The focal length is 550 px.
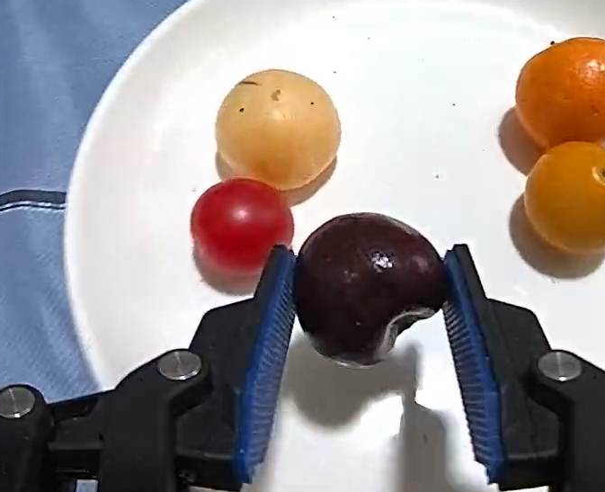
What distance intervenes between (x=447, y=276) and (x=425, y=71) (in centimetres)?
13.4

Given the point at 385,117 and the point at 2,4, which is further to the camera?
the point at 2,4

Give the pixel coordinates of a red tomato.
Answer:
(243, 224)

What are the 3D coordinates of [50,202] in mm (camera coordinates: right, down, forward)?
(-103, -13, 210)

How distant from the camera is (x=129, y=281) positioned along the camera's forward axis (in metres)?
0.165

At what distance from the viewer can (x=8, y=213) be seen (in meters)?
0.210

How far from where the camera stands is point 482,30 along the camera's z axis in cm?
22.4

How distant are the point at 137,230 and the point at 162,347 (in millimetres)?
41

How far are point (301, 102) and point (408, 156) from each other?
4.9 cm

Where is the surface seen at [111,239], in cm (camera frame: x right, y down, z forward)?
(-6.0, 0.0, 16.8)

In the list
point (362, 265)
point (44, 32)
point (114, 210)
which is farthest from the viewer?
point (44, 32)

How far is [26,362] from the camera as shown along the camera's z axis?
0.593ft

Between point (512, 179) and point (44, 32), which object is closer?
point (512, 179)

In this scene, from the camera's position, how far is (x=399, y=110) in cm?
21.1

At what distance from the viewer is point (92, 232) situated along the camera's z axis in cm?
16.4

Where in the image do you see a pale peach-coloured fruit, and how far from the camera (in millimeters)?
[279, 129], 174 millimeters

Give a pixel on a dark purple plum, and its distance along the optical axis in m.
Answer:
(367, 285), 0.109 m

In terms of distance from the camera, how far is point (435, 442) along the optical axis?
6.08 inches

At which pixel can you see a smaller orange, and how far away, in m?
(578, 197), 0.150 m

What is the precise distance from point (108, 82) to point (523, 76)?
18.2cm

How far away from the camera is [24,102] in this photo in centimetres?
23.7
